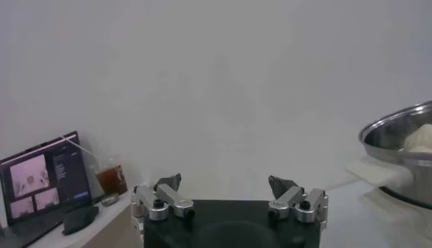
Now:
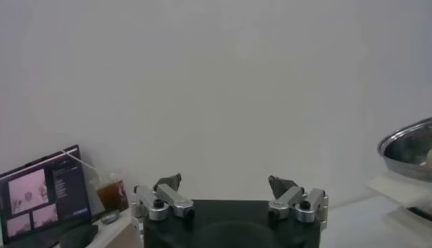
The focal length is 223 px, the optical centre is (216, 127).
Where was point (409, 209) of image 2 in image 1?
[380, 188]
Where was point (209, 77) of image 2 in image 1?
[204, 65]
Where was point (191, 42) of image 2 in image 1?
[187, 31]
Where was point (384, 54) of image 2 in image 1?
[374, 44]
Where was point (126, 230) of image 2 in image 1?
[125, 211]
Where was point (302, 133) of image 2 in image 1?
[294, 120]
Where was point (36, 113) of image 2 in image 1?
[34, 100]
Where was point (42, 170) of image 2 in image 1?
[42, 155]
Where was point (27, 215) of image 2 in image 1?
[29, 198]
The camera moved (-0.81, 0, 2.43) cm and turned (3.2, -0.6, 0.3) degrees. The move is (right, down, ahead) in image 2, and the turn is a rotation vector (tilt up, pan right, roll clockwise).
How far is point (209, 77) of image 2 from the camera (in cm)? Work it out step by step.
In image 1: (204, 65)
Lens distortion: small
Without the rotation = (204, 65) rotated by (-3.2, 0.6, -0.3) degrees = (206, 78)
Disparity in x = 206 - 209 = -3 px, too small to triangulate
Depth by eye ≈ 67.8 cm
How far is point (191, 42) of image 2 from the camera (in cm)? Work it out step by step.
In image 1: (187, 31)
Lens distortion: small
Without the rotation = (187, 31) rotated by (-3.2, 0.6, -0.3) degrees = (190, 46)
Disparity in y = 46 - 42 = 4 px, too small to triangulate
Depth by eye ≈ 68.0 cm
